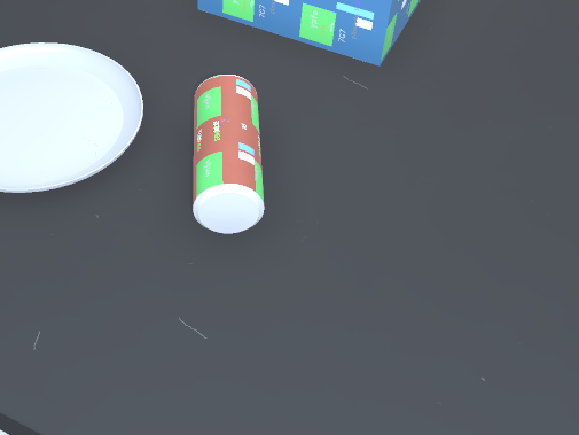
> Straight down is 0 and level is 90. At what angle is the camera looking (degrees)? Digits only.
42
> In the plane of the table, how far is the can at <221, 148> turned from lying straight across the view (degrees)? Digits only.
86
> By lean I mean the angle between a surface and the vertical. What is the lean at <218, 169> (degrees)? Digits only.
73
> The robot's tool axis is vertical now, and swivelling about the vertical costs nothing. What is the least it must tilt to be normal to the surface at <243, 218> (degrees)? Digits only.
90
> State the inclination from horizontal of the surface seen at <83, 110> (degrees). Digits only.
0
